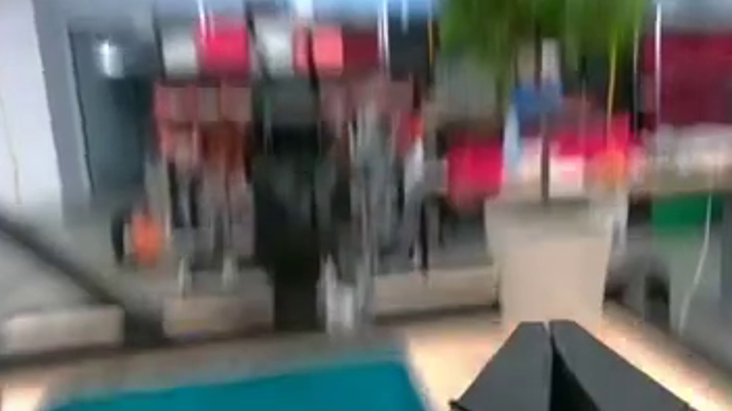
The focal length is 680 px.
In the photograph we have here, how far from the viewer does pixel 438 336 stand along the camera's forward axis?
73.8 centimetres

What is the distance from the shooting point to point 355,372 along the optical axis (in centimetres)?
53.5

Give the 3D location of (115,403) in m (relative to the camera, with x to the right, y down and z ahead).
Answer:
(-0.176, 0.143, 0.512)

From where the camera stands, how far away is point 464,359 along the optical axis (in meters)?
0.665

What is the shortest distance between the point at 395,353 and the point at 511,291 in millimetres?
168

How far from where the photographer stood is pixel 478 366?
0.649 metres

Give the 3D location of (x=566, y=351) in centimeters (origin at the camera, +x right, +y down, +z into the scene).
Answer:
(2.7, 2.0, 8.7)

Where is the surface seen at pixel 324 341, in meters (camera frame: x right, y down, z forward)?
(-0.042, 0.148, 0.746)

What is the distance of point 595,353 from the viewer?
8.5 cm

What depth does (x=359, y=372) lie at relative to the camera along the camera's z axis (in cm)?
53.5

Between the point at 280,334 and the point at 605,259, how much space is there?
36.0 cm

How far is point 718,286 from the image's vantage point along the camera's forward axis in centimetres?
331.5

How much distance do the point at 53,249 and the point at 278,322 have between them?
0.760ft

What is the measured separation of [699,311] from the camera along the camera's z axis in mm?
3100

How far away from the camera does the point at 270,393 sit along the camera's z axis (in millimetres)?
526
